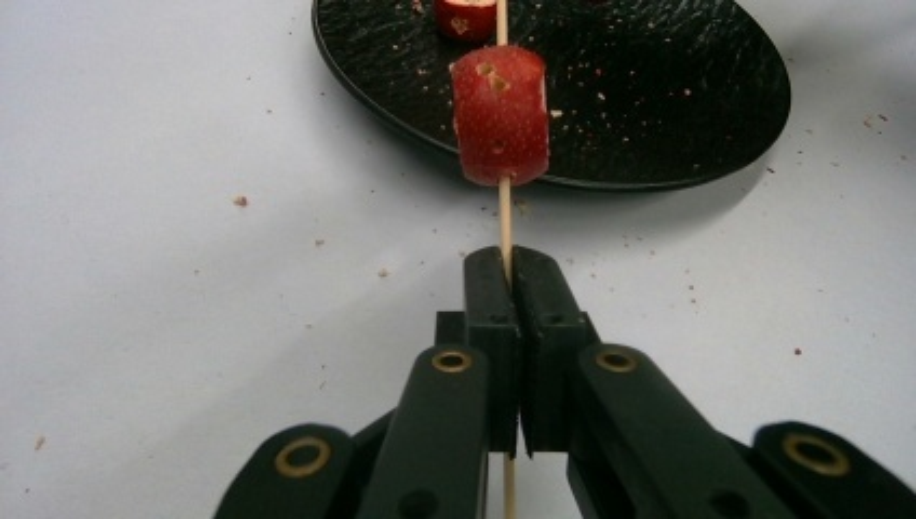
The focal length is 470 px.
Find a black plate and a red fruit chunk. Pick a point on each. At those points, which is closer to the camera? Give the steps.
Black plate: at (668, 96), depth ≈ 20.3 cm
Red fruit chunk: at (497, 74), depth ≈ 8.3 cm
Comparison: 8.3 < 20.3
Closer: red fruit chunk
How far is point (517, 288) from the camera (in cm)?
9.0
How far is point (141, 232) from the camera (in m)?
0.15
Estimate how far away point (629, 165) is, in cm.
16.3
